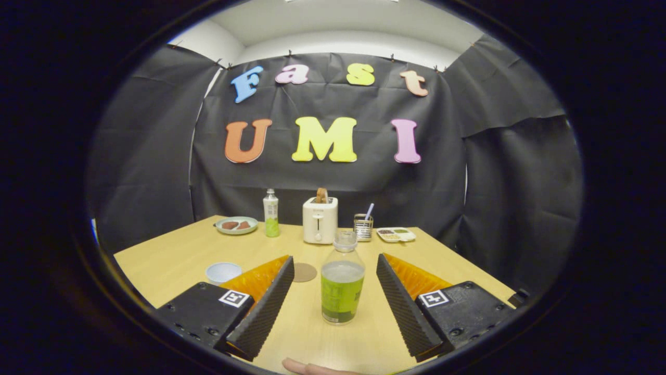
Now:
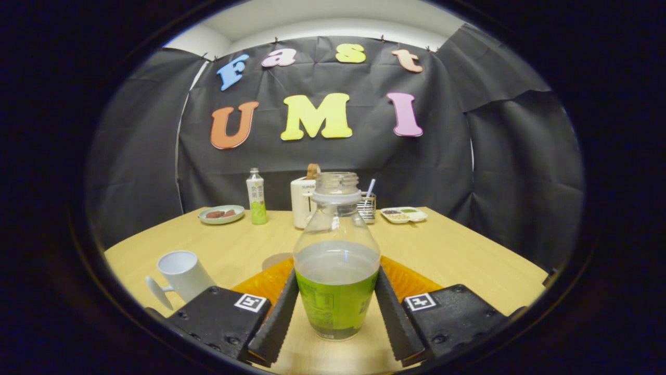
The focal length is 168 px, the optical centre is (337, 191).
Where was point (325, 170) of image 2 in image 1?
[330, 191]
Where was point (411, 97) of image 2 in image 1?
[413, 123]
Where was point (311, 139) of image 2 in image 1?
[320, 162]
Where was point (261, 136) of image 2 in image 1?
[273, 154]
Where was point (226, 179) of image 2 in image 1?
[238, 192]
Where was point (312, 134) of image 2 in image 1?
[320, 157]
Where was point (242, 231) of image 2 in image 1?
[257, 242]
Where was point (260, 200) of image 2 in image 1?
[275, 217]
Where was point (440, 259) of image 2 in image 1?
hidden
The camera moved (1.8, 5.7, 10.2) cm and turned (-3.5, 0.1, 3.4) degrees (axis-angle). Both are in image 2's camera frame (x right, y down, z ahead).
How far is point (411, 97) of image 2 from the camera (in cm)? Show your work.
Same point in image 1: (413, 123)
Lens distortion: too large to triangulate
Estimated depth ≈ 72.6 cm
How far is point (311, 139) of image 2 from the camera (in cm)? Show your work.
Same point in image 1: (320, 162)
Lens distortion: too large to triangulate
Estimated depth ≈ 76.0 cm
